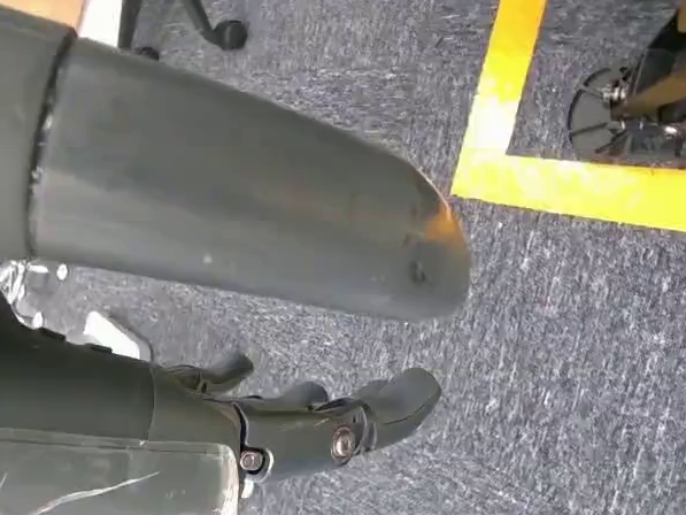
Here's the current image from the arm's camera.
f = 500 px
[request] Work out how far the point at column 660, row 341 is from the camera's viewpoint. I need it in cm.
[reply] About 51.1 cm
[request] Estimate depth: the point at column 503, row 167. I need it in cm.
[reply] About 62.4 cm
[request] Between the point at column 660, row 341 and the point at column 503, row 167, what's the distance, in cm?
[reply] About 25.3 cm
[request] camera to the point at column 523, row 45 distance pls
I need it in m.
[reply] About 0.621 m
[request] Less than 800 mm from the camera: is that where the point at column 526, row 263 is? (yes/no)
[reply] Yes
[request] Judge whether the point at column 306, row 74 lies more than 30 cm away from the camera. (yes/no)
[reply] Yes
